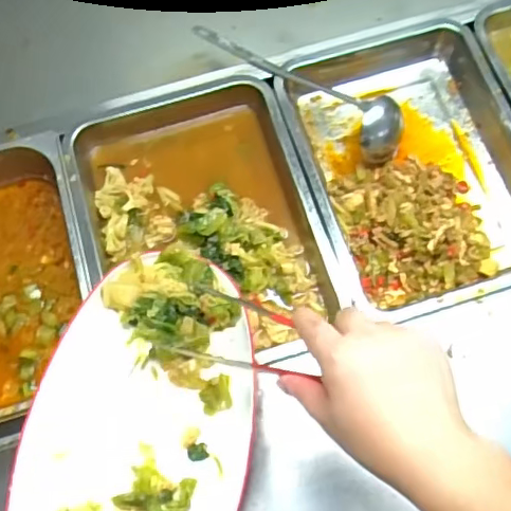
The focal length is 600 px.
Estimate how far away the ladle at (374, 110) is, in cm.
73.1
